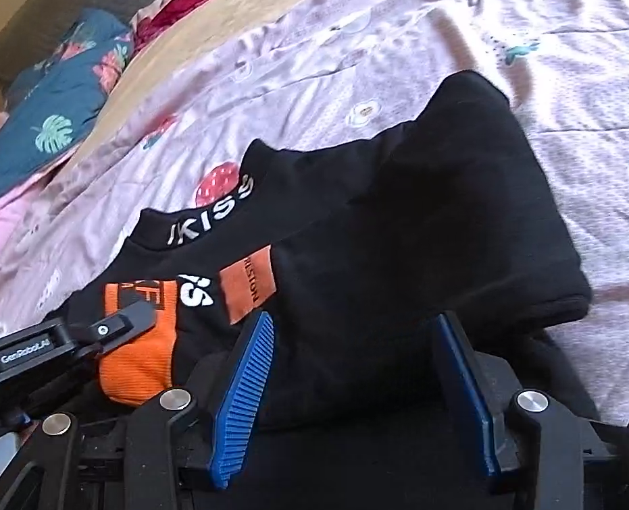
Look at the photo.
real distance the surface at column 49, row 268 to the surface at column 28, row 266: 93 millimetres
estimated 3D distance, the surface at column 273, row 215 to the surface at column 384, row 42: 235 millimetres
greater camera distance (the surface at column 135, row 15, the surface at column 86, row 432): the surface at column 135, row 15
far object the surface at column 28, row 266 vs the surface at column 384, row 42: the surface at column 28, row 266
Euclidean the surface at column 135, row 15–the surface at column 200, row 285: 1698 millimetres
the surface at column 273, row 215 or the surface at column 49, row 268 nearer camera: the surface at column 273, row 215
